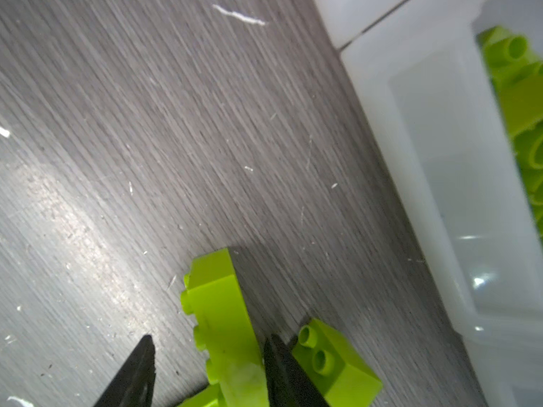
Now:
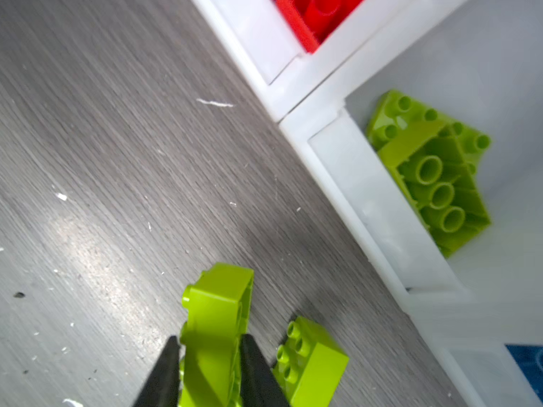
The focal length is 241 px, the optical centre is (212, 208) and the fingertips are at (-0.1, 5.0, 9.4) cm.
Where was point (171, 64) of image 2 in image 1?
out of view
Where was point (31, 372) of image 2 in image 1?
out of view
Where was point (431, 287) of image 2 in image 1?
[516, 310]
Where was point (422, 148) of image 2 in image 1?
out of view
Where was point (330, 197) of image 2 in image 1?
[395, 172]
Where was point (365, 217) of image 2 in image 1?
[443, 205]
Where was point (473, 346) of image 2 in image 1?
out of view
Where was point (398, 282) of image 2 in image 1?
[466, 294]
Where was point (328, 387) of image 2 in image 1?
out of view
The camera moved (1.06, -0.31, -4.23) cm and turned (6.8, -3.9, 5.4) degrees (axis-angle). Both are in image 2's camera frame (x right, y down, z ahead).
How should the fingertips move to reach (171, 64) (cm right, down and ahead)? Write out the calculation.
Match in image 1: out of view, so can't triangulate
Depth ≈ 15.5 cm
Right of the camera ≈ -2.6 cm
Down from the camera ≈ -8.7 cm
From the fingertips = (right, down, depth) − fingertips = (-2.6, -8.7, 15.5) − (-0.1, 5.0, 9.4) = (-2.5, -13.7, 6.1) cm
Between the fingers? no
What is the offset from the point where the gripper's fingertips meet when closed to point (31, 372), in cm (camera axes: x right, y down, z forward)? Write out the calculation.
Match in image 1: out of view, so can't triangulate
Depth ≈ 16.7 cm
Right of the camera ≈ -12.5 cm
Down from the camera ≈ 10.6 cm
From the fingertips = (right, down, depth) − fingertips = (-12.5, 10.6, 16.7) − (-0.1, 5.0, 9.4) = (-12.4, 5.6, 7.3) cm
Between the fingers? no
